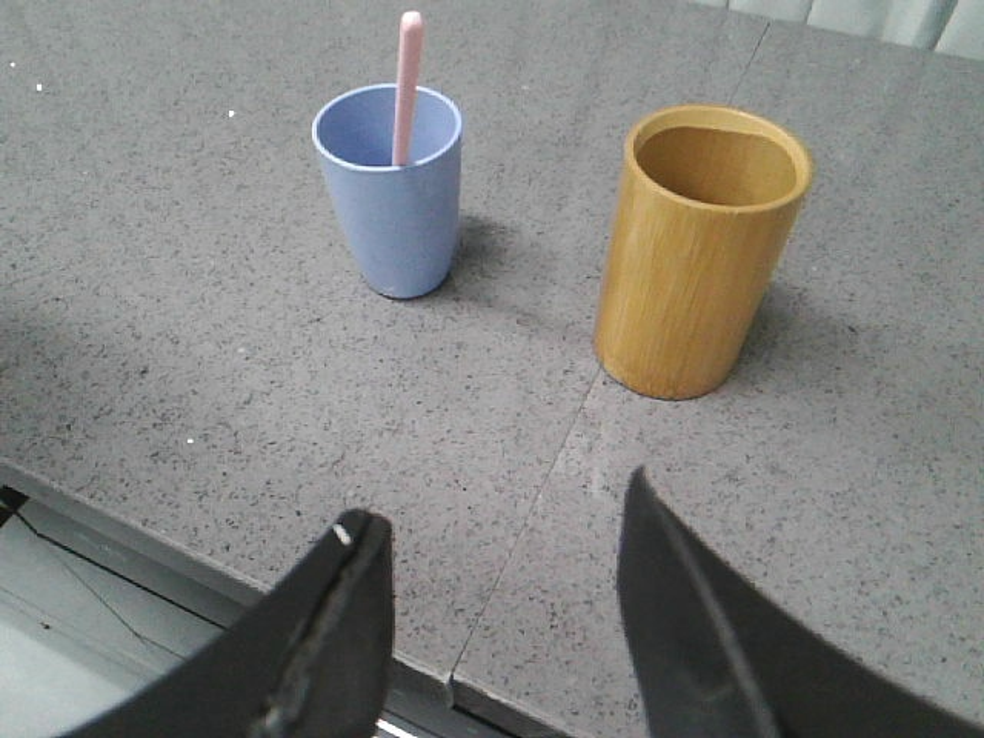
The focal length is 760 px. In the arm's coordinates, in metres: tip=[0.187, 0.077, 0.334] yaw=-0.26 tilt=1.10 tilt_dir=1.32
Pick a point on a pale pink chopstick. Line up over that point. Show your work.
Pale pink chopstick: at (415, 37)
Going straight down, the gripper lands: below the image
Gap right in the image ≈ -0.029 m
Gap up in the image ≈ 0.220 m
Image right, in the arm's axes = (cos(yaw), sin(yaw)) = (cos(-0.26), sin(-0.26)) = (0.966, -0.257)
Image up, in the arm's axes = (-sin(yaw), cos(yaw)) = (0.257, 0.966)
Move = gap right * image right + gap up * image up = -0.029 * (0.966, -0.257) + 0.220 * (0.257, 0.966) = (0.029, 0.220) m
New position = tip + move = (0.187, 0.077) + (0.029, 0.220) = (0.216, 0.297) m
Length of the move = sqrt(0.029^2 + 0.220^2) = 0.222 m
Lined up already (within 0.02 m)? 0.222 >= 0.02, so no
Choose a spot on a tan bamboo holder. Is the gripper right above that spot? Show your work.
Tan bamboo holder: at (715, 177)
Going straight down, the gripper lands: below the image
Gap right in the image ≈ 0.109 m
Gap up in the image ≈ 0.269 m
Image right, in the arm's axes = (cos(yaw), sin(yaw)) = (cos(-0.26), sin(-0.26)) = (0.966, -0.257)
Image up, in the arm's axes = (-sin(yaw), cos(yaw)) = (0.257, 0.966)
Move = gap right * image right + gap up * image up = 0.109 * (0.966, -0.257) + 0.269 * (0.257, 0.966) = (0.174, 0.232) m
New position = tip + move = (0.187, 0.077) + (0.174, 0.232) = (0.361, 0.309) m
Length of the move = sqrt(0.174^2 + 0.232^2) = 0.290 m
Lined up (within 0.02 m)? 0.290 >= 0.02, so no
